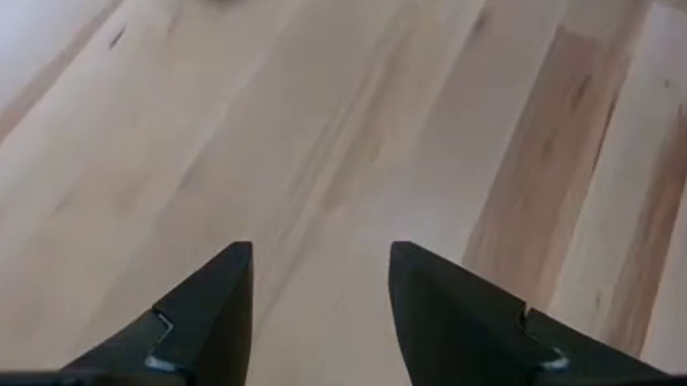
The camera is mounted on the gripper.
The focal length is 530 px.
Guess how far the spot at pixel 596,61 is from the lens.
Looking through the camera, the spot at pixel 596,61 is about 31.1 cm away.

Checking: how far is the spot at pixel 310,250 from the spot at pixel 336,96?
A straight line from the spot at pixel 310,250 to the spot at pixel 336,96 would be 8.4 cm long.

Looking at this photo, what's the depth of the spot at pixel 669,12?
The spot at pixel 669,12 has a depth from the camera of 33.2 cm.

